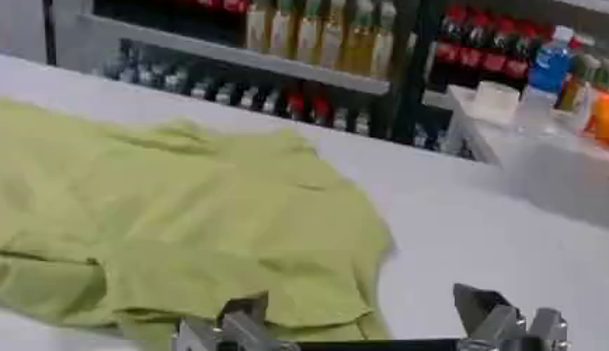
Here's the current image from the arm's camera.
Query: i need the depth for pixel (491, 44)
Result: Its depth is about 1.30 meters.
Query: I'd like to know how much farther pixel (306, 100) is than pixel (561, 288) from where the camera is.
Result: Pixel (306, 100) sits 1.06 meters further back.
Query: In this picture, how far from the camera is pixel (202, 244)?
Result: About 0.36 meters from the camera.
